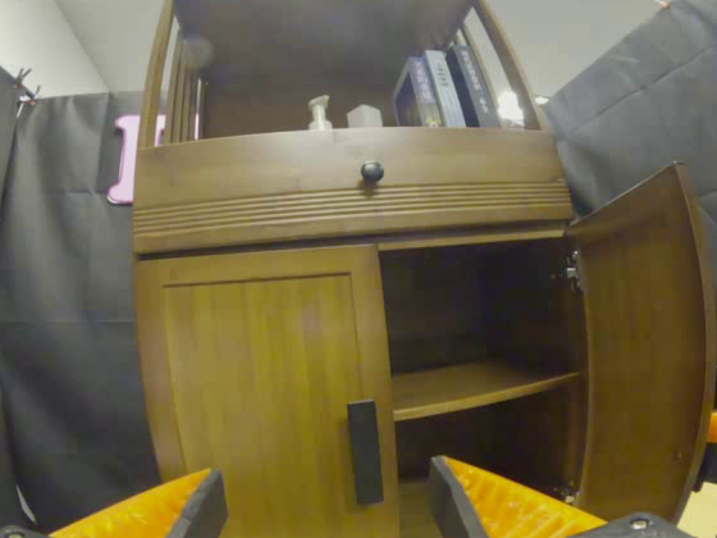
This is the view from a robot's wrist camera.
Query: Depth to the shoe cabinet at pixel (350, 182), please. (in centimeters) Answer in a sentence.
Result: The distance from the camera to the shoe cabinet at pixel (350, 182) is 35.2 centimeters.
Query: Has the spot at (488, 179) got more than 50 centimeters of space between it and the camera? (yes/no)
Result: No.
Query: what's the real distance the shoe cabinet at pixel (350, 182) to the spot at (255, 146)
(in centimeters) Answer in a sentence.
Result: The direct distance between the shoe cabinet at pixel (350, 182) and the spot at (255, 146) works out to 9.7 centimeters.
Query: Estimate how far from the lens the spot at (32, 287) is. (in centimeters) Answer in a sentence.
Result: The range from the camera to the spot at (32, 287) is 68.1 centimeters.
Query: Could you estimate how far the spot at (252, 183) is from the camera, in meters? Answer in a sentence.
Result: Along the camera's viewing axis, the spot at (252, 183) is 0.346 meters out.
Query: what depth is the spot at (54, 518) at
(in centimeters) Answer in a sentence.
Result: Relative to the camera, the spot at (54, 518) sits at a depth of 57.3 centimeters.
